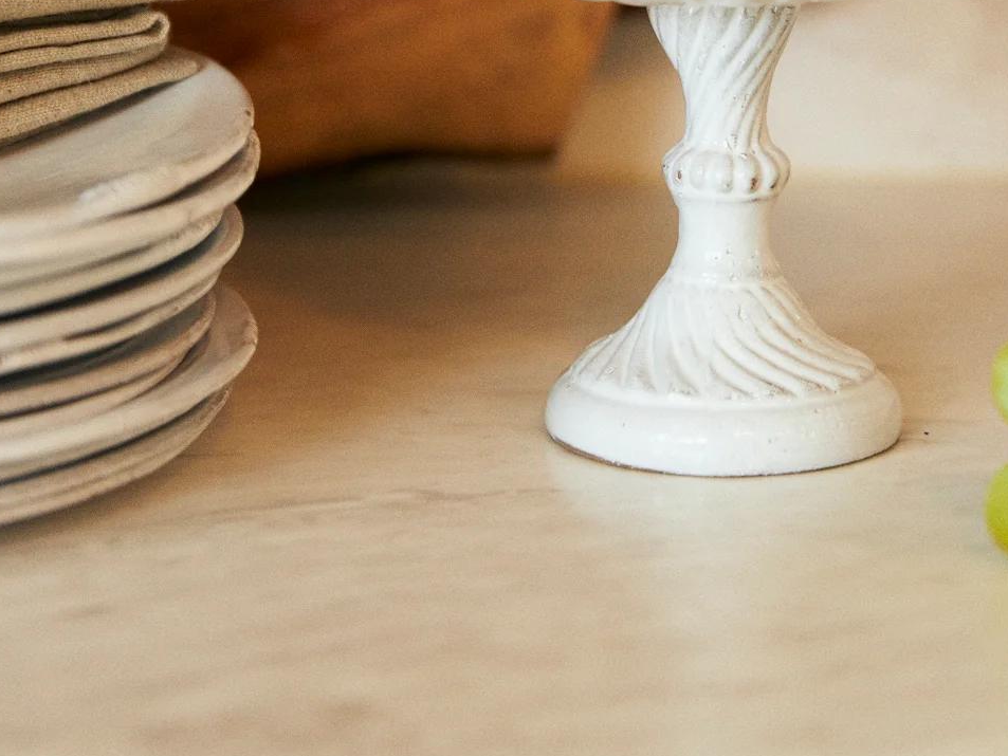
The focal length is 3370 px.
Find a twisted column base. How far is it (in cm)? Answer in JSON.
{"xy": [726, 298], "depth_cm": 66.9}
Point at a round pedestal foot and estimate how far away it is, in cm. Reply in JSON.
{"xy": [726, 425], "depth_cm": 65.1}
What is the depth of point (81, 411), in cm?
60.5
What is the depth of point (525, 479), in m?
0.649
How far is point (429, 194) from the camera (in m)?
0.873
